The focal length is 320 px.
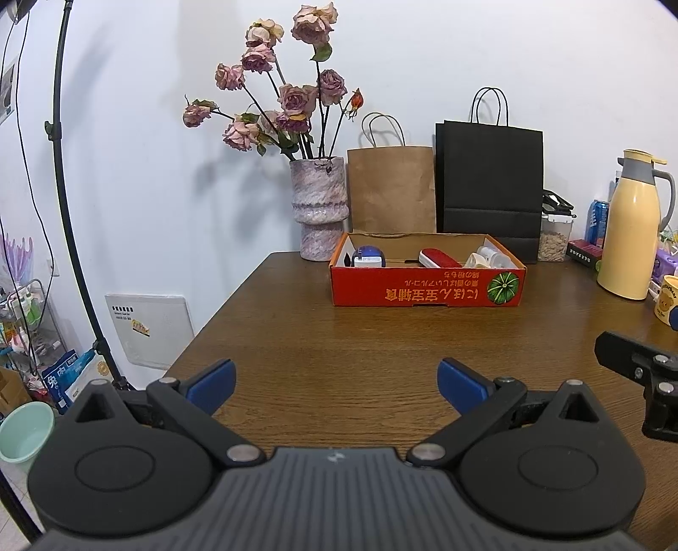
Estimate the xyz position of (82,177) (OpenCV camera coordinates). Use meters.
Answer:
(-0.946, -0.391, 0.837)

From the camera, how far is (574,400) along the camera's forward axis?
7.6 cm

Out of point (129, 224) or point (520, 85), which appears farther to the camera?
point (129, 224)

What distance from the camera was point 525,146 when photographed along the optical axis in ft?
1.903

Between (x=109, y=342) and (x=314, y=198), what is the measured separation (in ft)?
3.760

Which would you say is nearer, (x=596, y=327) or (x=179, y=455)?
(x=179, y=455)

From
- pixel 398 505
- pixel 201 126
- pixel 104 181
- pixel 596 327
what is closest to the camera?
pixel 398 505

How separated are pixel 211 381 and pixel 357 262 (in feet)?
1.560

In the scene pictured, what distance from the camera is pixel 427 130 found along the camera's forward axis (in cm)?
70.0

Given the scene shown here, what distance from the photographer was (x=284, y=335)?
1.472ft

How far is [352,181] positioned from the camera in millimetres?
737

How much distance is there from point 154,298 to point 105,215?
1.188ft

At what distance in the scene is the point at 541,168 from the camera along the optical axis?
1.925 ft

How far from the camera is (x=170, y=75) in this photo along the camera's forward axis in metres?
0.688

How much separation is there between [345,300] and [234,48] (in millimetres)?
739

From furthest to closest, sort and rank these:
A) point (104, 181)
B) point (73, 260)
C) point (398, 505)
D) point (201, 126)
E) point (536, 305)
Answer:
point (104, 181) > point (201, 126) > point (73, 260) > point (536, 305) > point (398, 505)

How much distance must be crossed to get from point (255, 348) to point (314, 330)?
9.1 centimetres

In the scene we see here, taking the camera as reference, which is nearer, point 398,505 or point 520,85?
point 398,505

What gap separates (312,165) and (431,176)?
0.276 metres

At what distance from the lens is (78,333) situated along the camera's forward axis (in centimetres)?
113.8

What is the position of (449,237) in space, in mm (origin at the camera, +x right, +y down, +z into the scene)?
(250, -100, 672)

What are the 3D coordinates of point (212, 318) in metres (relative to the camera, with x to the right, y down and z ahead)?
(-0.212, 0.060, 0.504)

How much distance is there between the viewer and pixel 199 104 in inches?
22.74
